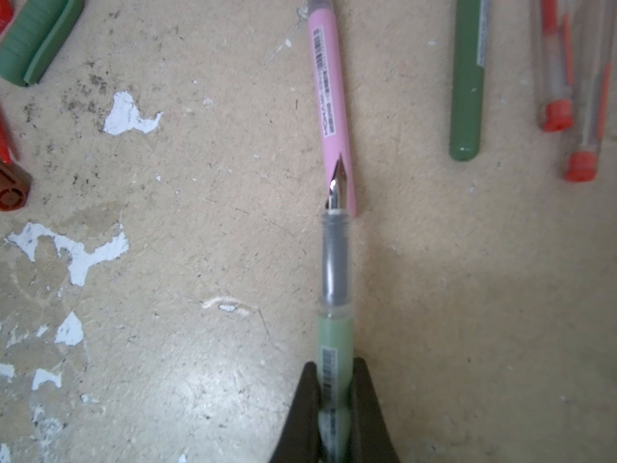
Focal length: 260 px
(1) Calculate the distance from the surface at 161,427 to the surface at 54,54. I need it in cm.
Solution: 18.1 cm
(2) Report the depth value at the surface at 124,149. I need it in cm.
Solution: 13.1 cm
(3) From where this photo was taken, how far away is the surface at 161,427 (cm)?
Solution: 11.4 cm
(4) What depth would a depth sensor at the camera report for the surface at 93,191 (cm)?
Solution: 13.3 cm
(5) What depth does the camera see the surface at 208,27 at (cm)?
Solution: 12.8 cm
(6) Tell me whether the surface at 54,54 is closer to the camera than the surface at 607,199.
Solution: No
